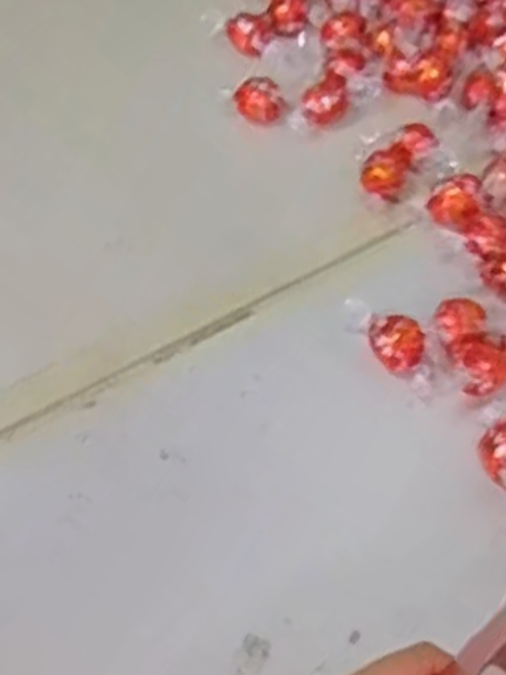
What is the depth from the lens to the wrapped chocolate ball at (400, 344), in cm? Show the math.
Edges: (397, 314), (397, 374)
Physical size across the view ≈ 3.2 cm
Size in pixels = 374 - 314 = 60 px
Focal length ≈ 930 px
Distance from the camera = focal length × physical size / size in pixels = 930 × 3.2 / 60 = 49.6 cm
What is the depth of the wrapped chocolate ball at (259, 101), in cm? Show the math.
Edges: (233, 101), (285, 101)
Physical size across the view ≈ 3.5 cm
Size in pixels = 285 - 233 = 52 px
Distance from the camera = focal length × physical size / size in pixels = 930 × 3.5 / 52 = 62.6 cm
